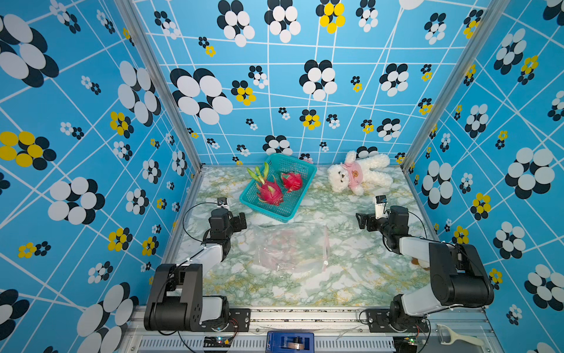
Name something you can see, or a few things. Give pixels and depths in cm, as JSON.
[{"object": "white teddy bear pink shirt", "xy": [355, 171], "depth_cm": 107.8}]
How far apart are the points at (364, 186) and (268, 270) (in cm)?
63.7
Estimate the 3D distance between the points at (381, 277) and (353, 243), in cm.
16.4
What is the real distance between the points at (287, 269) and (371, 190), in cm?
60.0
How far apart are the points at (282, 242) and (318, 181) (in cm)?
39.1
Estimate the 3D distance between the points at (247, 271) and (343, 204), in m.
0.54
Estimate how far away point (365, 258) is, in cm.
89.4
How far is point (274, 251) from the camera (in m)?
0.91
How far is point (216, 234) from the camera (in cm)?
71.2
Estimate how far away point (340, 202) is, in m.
1.08
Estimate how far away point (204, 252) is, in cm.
57.6
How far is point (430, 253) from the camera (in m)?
0.51
